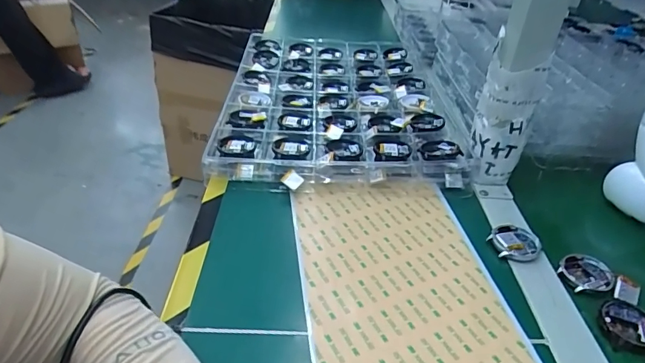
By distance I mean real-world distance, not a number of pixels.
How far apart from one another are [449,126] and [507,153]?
0.366 feet

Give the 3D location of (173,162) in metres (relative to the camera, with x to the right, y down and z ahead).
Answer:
(-0.596, -0.077, 1.770)

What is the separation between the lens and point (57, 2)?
7.035ft

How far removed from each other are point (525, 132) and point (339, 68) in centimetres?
35.6

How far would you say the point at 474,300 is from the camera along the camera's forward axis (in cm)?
37.0

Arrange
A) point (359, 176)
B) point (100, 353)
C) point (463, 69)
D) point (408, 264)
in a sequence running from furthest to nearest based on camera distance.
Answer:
point (463, 69)
point (359, 176)
point (408, 264)
point (100, 353)

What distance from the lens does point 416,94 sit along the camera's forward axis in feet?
2.13

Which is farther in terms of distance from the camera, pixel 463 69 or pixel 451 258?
pixel 463 69

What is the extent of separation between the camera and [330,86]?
0.69 meters

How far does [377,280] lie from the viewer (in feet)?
1.26

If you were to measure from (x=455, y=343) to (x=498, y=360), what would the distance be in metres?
0.03

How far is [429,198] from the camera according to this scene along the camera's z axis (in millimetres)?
492

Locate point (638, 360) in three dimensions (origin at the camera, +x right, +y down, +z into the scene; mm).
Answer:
(248, 141, 347)

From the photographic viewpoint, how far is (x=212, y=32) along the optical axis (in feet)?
4.22

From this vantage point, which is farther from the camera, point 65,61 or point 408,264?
point 65,61

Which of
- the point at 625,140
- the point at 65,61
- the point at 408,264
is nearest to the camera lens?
the point at 408,264

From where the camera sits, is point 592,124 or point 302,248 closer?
point 302,248

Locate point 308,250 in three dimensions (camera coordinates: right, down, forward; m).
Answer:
(-0.013, 0.064, 0.412)

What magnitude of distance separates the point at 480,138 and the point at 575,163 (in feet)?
0.54

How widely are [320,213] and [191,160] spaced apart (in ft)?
4.44

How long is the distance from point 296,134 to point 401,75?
0.27 metres

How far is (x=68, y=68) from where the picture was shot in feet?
7.37

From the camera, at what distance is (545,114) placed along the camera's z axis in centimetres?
51.9
